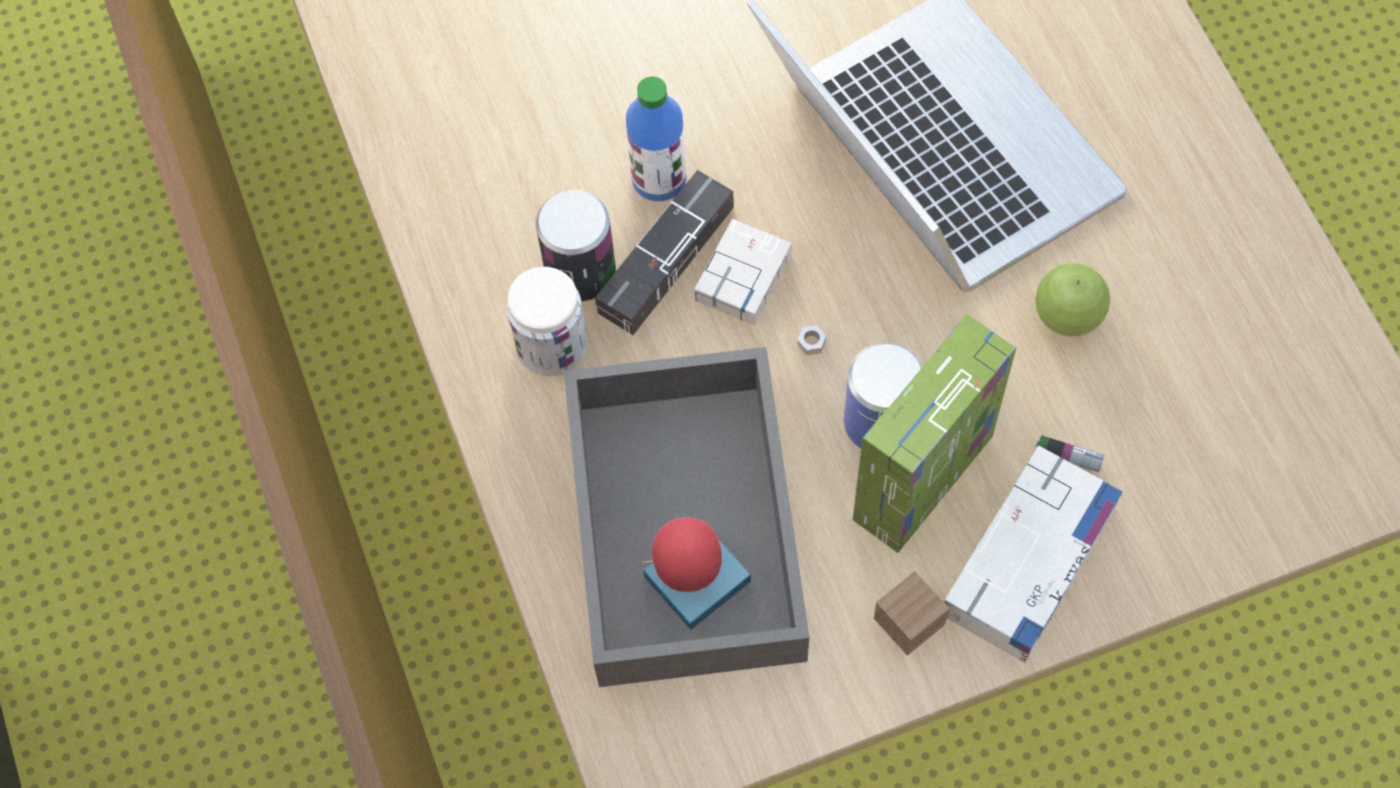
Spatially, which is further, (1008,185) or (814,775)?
(814,775)

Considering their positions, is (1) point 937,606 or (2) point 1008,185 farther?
(2) point 1008,185

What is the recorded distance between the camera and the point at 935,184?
2145 millimetres

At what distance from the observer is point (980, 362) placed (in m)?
1.845

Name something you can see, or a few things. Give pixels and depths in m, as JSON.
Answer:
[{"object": "can", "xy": [577, 240], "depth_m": 2.015}, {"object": "box", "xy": [743, 272], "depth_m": 2.089}]

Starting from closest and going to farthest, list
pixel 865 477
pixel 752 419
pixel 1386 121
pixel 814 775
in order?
pixel 865 477
pixel 752 419
pixel 814 775
pixel 1386 121

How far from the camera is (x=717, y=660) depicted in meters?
1.904

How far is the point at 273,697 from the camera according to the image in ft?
8.719

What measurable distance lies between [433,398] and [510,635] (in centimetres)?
36.5

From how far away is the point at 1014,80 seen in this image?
219.6cm

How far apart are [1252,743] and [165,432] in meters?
1.512

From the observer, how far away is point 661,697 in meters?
1.932

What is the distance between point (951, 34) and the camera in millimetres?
2223

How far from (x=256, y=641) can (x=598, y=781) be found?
0.931 meters

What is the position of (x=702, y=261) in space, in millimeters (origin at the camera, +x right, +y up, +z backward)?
(3, 138, -2126)

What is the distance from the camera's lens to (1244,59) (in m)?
3.033

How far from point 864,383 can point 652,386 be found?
220mm

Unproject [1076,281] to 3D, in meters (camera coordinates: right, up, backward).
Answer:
(0.374, 0.112, -2.029)
